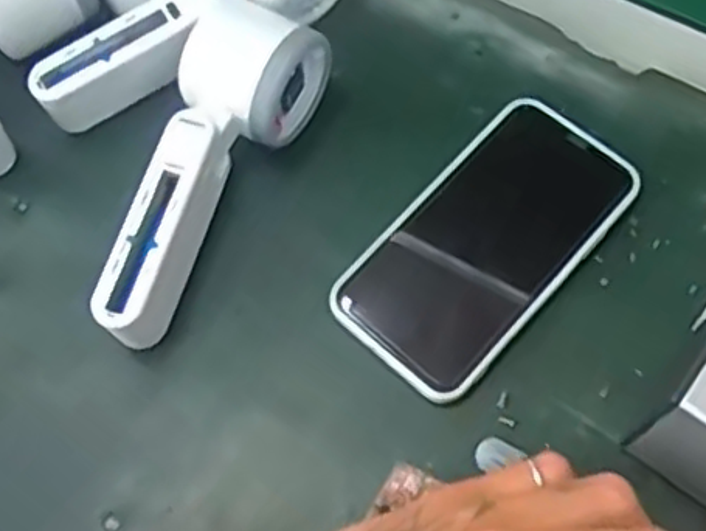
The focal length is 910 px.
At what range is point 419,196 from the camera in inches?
16.62

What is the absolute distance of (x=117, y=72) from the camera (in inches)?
16.61

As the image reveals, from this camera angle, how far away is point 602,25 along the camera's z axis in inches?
17.98

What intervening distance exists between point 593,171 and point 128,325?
221 millimetres

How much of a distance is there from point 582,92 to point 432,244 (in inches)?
4.38

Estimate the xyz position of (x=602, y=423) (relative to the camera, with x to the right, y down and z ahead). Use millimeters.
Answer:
(105, 66, 390)

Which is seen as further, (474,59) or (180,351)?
(474,59)

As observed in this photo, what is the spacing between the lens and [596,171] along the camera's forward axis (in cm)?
42.3

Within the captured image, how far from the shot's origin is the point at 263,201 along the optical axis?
16.49 inches

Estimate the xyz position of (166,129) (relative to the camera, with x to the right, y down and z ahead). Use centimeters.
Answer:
(-8.2, -6.0, 39.6)

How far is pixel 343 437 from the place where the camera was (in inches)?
15.27

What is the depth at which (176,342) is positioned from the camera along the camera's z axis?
40.6 centimetres

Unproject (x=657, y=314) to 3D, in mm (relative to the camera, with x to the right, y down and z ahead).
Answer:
(134, 21, 408)

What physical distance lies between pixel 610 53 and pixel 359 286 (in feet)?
0.58

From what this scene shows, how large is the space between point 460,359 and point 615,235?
96 millimetres

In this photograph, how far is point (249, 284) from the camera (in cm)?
40.8

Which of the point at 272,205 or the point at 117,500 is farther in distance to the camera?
the point at 272,205

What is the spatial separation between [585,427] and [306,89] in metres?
0.20

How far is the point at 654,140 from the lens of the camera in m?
0.43

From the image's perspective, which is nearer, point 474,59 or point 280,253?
point 280,253

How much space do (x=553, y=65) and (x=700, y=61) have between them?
71 millimetres
